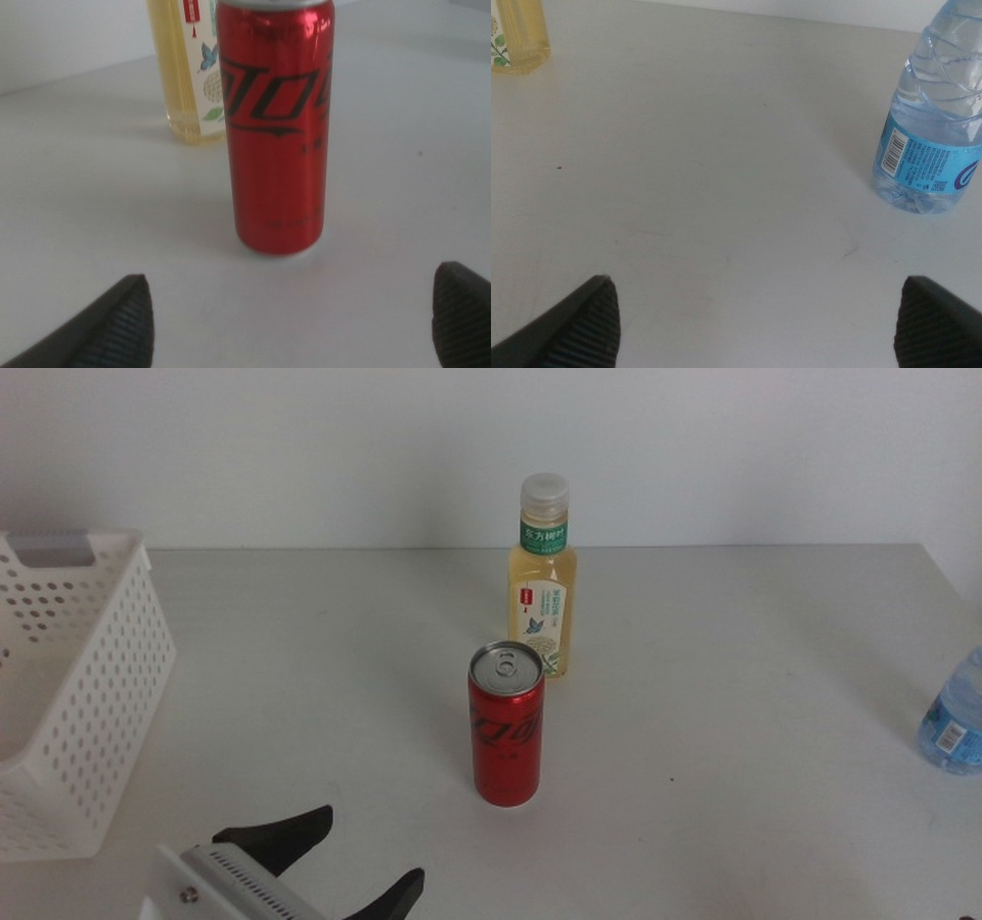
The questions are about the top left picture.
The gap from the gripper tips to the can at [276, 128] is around 5 inches.
